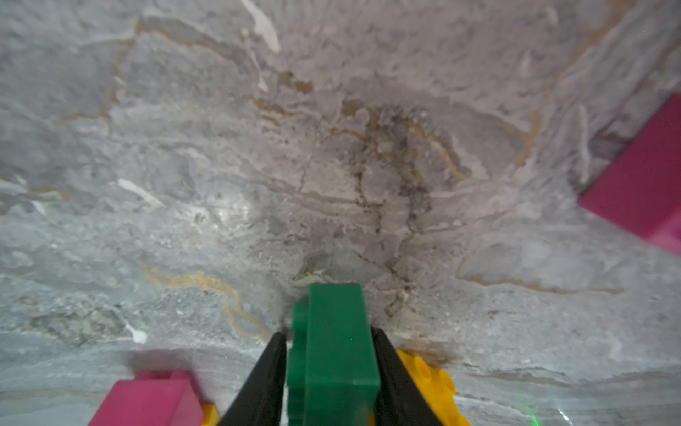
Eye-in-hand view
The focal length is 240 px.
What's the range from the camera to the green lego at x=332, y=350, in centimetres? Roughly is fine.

7 centimetres

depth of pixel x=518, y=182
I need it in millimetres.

69 millimetres

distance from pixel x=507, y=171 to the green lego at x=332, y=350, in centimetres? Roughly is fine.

7 centimetres

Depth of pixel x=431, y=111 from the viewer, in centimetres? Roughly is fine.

6 centimetres

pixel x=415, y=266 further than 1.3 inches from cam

yes

